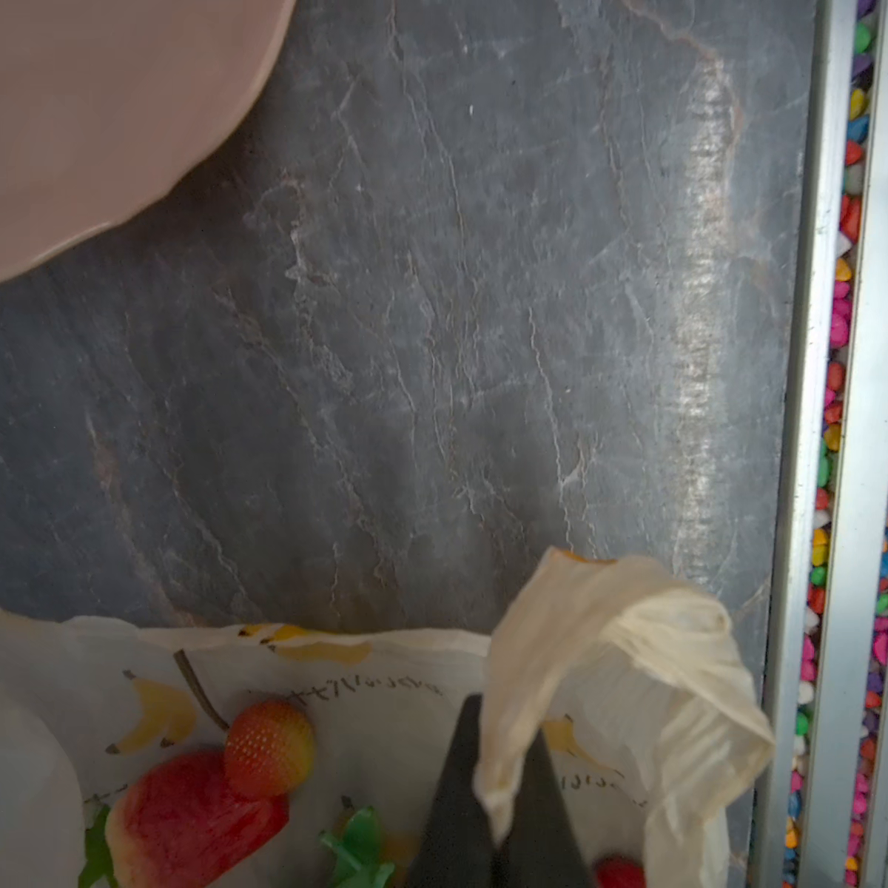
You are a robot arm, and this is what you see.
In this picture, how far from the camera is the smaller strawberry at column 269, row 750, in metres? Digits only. 0.221
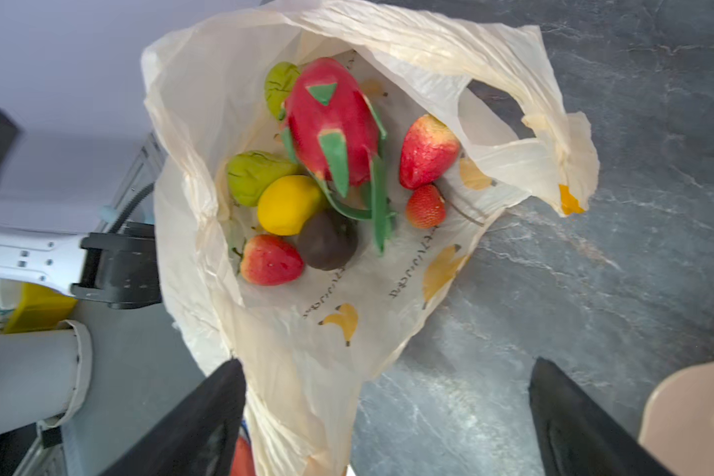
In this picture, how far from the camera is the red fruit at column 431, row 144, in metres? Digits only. 0.310
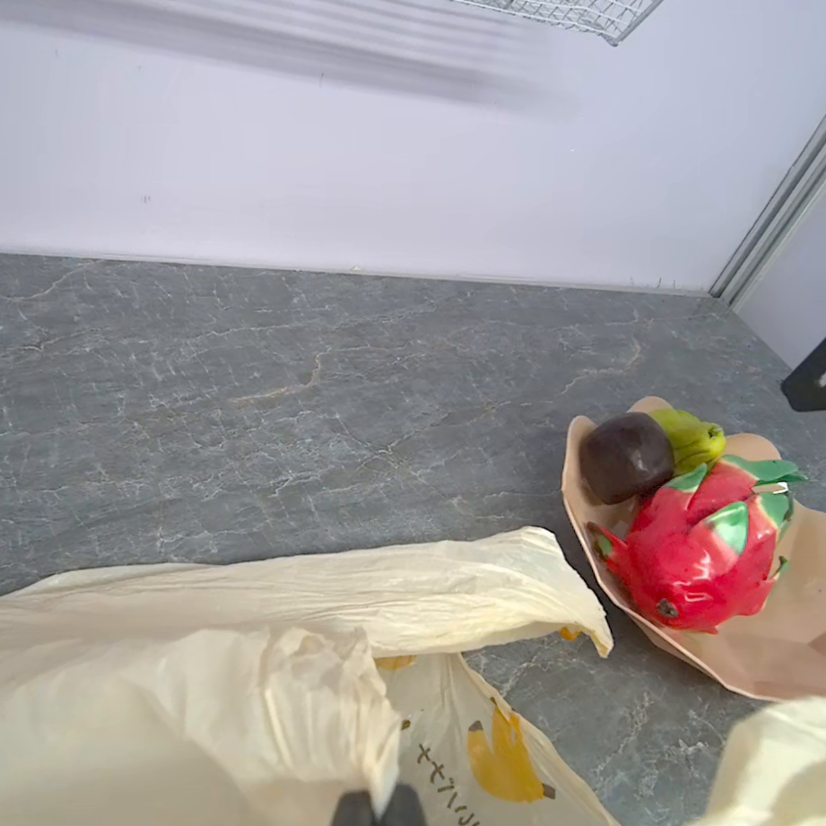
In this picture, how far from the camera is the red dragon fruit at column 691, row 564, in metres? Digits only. 0.374
